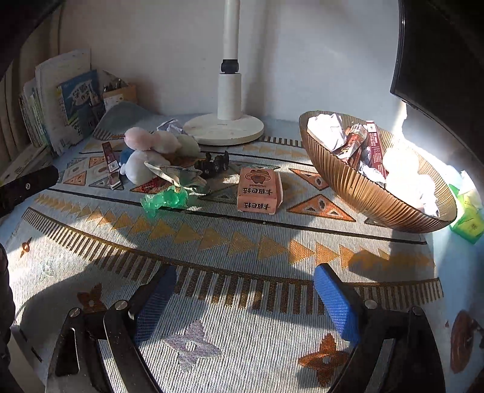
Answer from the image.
If a robot asked for the item further left, in the camera's view, chose wrongly, which did it take, the plush toy or the white lamp?
a: the white lamp
b: the plush toy
a
If the camera were pointing due south, would the plush toy be west or east of the white lamp?
a: east
b: west
a
Turning the image 90 degrees counterclockwise, in which half would the green wrapper land, bottom or top?
a: bottom
b: top
a
Which of the green wrapper or the white lamp survives longer if the picture is cropped downward from its top?
a: the green wrapper
b: the white lamp
a
